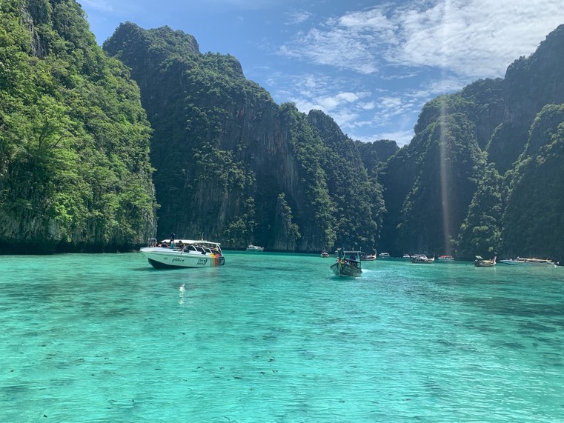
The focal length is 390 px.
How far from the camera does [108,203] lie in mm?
46648

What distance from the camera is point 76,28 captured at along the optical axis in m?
63.8

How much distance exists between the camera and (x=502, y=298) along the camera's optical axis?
2358 centimetres

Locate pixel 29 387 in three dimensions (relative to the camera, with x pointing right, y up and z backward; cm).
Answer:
(-436, -302, -657)

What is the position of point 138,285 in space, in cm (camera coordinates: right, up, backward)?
(-769, -398, -2057)

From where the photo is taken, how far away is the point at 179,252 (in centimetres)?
3080

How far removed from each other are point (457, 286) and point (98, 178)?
4087 centimetres

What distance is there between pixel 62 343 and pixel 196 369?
365cm

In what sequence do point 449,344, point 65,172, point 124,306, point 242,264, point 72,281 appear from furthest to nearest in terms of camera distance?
point 242,264
point 65,172
point 72,281
point 124,306
point 449,344

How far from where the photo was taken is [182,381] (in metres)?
7.41

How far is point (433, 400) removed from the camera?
287 inches

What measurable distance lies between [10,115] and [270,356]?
3413 centimetres

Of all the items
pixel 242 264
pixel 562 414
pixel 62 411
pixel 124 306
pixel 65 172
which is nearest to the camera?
pixel 62 411

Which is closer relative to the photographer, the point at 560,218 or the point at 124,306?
the point at 124,306

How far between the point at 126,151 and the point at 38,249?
28507 millimetres

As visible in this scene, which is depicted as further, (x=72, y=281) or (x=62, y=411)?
(x=72, y=281)

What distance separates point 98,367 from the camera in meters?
7.82

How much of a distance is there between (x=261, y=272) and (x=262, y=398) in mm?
29525

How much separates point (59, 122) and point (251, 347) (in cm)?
3556

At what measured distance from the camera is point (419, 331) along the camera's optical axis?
13401mm

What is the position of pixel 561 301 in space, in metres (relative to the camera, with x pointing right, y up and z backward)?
(16.55, -5.31, -23.48)

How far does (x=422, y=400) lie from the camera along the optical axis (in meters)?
7.27

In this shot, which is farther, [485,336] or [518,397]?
[485,336]
